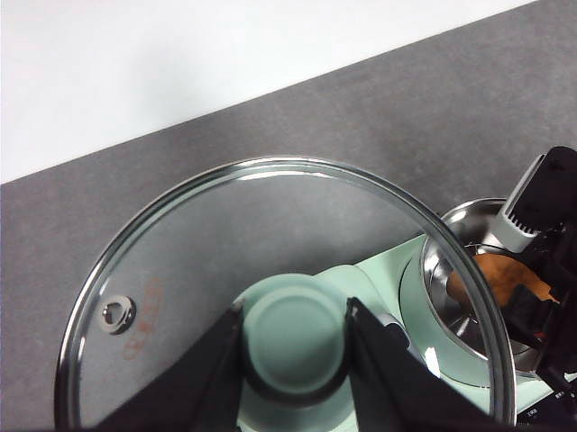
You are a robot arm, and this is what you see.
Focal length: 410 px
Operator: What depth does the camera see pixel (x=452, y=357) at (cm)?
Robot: Somewhere near 35cm.
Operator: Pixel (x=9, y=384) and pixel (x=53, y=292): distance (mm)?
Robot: Close to 102mm.
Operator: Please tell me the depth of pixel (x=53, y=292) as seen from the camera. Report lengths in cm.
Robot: Looks like 47cm.
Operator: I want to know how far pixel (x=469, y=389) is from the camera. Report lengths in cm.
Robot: Roughly 37cm.
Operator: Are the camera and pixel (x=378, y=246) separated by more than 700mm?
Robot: No
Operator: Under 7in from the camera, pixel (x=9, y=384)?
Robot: No
